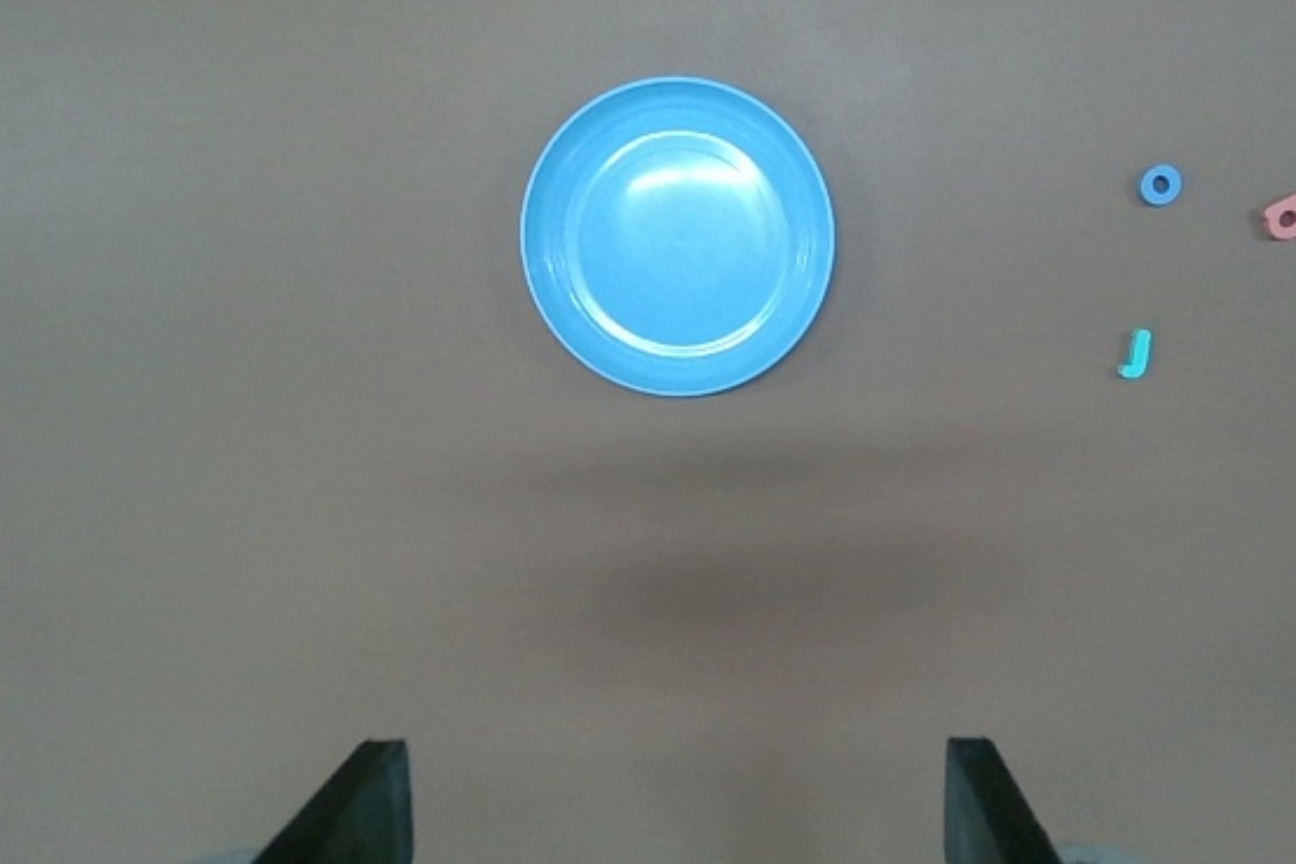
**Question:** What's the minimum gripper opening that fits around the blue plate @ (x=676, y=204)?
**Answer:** Roughly 19.7 centimetres.

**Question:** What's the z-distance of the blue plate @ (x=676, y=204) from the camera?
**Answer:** Roughly 58.2 centimetres.

